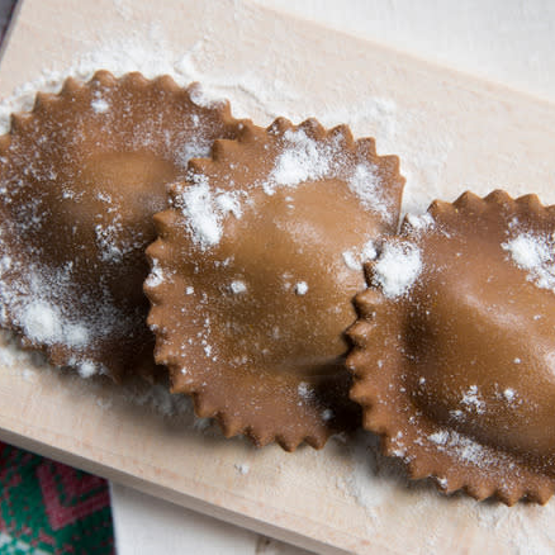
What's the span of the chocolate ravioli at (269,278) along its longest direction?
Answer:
~0.062 metres
